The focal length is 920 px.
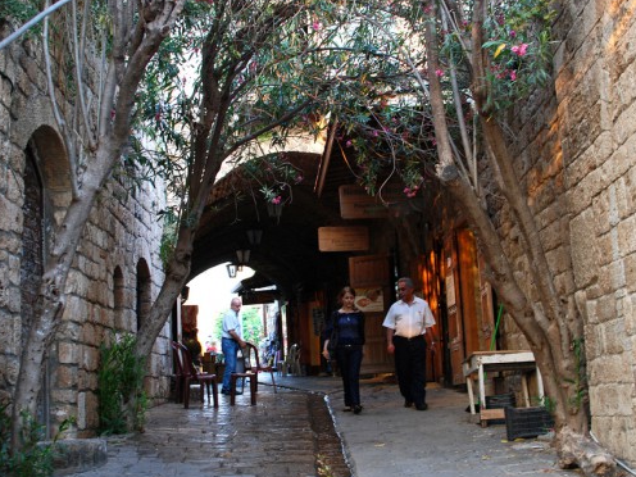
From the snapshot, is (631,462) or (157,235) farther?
(157,235)

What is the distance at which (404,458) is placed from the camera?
6457 millimetres

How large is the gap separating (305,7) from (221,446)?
4.00 meters

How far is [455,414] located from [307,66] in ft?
12.1

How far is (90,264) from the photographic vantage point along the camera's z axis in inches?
339

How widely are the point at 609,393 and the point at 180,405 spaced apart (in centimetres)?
785

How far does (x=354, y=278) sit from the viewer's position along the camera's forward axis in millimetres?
15821

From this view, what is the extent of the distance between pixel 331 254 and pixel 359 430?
13.7m

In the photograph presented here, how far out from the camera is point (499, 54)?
651 cm

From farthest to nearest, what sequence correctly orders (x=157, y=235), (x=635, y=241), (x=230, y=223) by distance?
(x=230, y=223)
(x=157, y=235)
(x=635, y=241)

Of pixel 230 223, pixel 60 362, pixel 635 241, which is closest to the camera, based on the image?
pixel 635 241

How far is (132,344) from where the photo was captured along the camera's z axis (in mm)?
9067

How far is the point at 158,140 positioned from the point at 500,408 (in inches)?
294

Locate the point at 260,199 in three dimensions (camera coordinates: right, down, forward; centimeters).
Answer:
(-110, -75, 1774)

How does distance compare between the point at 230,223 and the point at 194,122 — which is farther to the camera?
the point at 230,223

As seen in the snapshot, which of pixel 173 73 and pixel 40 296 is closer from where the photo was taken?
pixel 40 296

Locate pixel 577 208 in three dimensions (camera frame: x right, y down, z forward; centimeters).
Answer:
(169, -20, 602)

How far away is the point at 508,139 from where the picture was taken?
319 inches

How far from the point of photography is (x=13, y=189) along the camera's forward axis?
20.9 ft

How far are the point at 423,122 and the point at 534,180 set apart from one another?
2.11 metres

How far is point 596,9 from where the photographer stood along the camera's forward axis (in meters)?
5.50

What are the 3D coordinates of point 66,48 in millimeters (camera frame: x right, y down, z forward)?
(-2125, -1606, 7757)

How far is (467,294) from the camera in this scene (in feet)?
35.8
